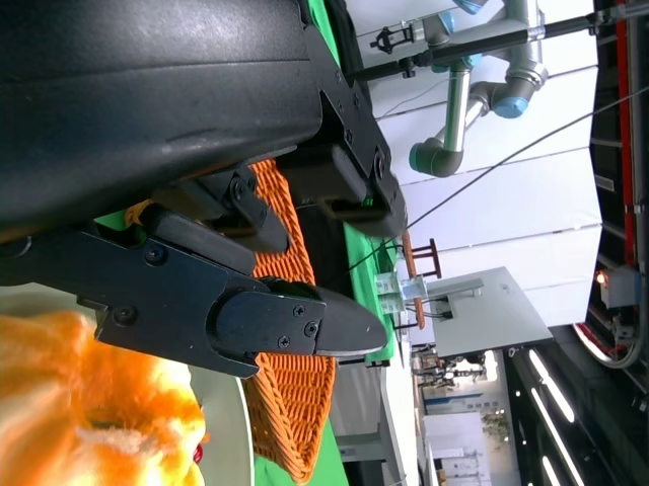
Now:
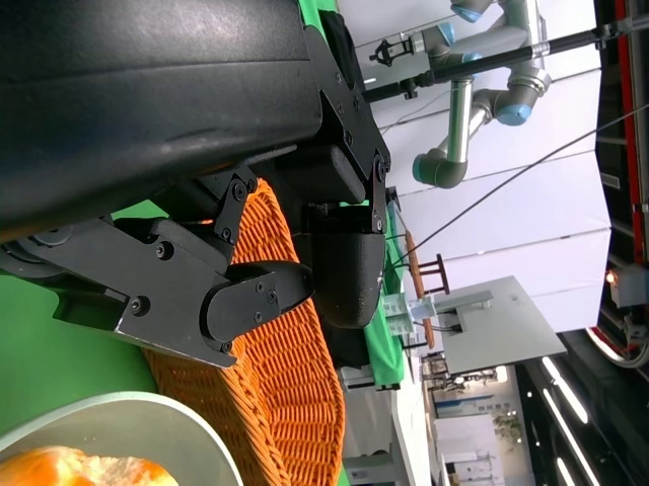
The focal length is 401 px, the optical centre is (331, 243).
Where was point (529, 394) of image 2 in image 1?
[518, 393]
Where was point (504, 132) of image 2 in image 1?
[500, 123]
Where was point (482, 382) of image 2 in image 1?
[471, 379]
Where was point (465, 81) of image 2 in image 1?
[464, 70]
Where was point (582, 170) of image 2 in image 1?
[575, 167]
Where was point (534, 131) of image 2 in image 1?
[530, 123]
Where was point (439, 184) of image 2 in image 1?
[435, 173]
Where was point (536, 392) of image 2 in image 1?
[525, 391]
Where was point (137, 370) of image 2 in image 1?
hidden
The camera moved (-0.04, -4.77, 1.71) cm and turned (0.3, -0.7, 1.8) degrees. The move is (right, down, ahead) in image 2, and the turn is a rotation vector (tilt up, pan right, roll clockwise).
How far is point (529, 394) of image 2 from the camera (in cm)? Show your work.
Same point in image 1: (518, 393)
Lens distortion: small
Corrected for the turn = (518, 393) rotated by (-0.3, 0.7, -1.8) degrees = (529, 390)
Disparity in y = 390 - 394 = -4 px, too small to triangulate
Depth ≈ 497.2 cm
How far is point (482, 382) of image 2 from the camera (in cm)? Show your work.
Same point in image 1: (471, 379)
Lens distortion: small
Corrected for the turn = (471, 379) rotated by (-0.3, 0.7, -1.8) degrees = (481, 377)
Disparity in y = 377 - 382 = -5 px, too small to triangulate
Depth ≈ 493.3 cm
